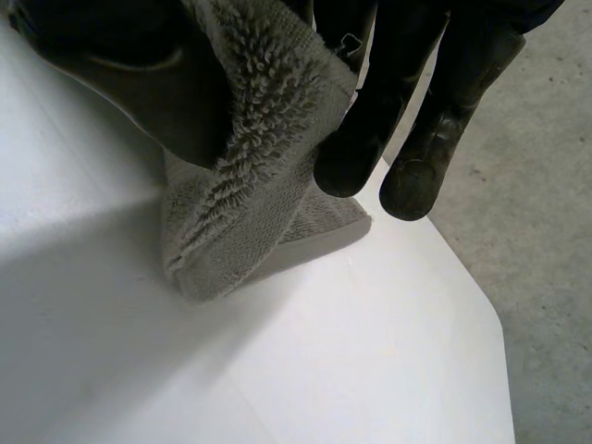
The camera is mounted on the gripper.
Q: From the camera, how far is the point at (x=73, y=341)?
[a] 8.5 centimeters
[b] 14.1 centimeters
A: [b] 14.1 centimeters
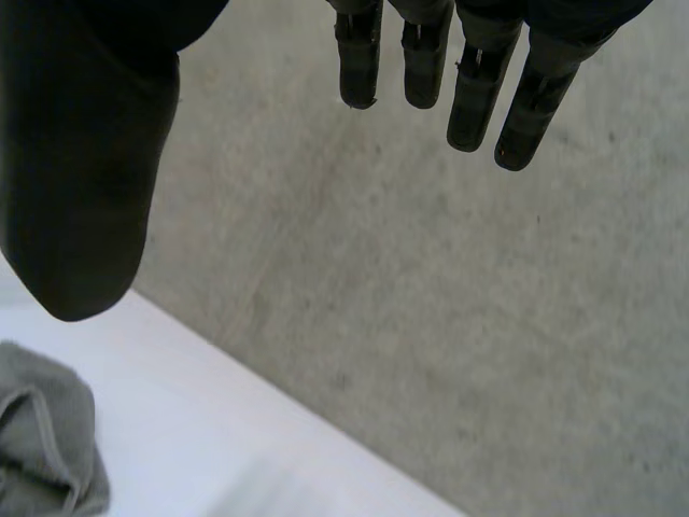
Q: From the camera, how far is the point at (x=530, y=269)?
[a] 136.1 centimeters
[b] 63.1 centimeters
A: [b] 63.1 centimeters
